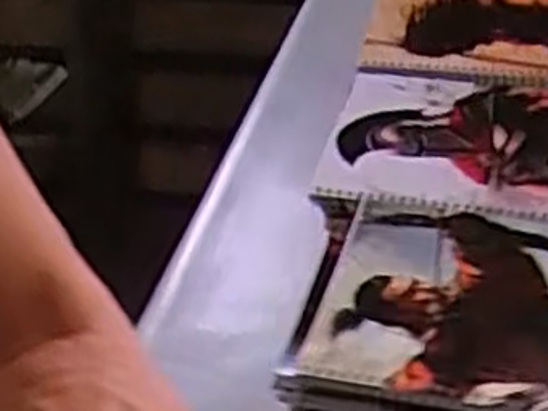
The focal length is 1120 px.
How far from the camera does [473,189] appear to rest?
649 mm

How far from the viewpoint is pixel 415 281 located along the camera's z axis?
1.915 feet

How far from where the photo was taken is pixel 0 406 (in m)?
0.342

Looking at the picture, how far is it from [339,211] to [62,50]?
4.212 ft

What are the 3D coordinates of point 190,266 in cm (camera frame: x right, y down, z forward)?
(-6.4, 4.8, 87.6)

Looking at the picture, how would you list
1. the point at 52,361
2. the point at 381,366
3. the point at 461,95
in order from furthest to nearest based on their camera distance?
the point at 461,95, the point at 381,366, the point at 52,361

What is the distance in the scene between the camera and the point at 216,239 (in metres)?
0.870

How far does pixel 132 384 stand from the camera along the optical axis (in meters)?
0.343

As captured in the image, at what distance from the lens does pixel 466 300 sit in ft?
1.869

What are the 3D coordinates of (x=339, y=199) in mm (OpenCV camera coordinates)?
(38, -4, 648)

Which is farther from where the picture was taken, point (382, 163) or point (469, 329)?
point (382, 163)

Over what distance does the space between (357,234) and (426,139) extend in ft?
0.367

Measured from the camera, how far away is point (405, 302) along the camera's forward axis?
0.571m

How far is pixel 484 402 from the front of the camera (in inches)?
20.09

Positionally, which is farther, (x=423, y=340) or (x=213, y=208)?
(x=213, y=208)

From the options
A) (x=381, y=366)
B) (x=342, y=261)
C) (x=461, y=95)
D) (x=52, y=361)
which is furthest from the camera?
(x=461, y=95)

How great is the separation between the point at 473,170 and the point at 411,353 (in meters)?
0.167

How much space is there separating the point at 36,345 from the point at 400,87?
1.489ft

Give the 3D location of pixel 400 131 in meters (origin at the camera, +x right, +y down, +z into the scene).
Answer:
(0.079, -0.046, 0.700)

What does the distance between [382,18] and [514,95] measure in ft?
0.469

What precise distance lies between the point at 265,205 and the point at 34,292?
0.500 metres

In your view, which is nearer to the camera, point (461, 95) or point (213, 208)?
point (461, 95)

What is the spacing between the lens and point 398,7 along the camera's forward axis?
827mm
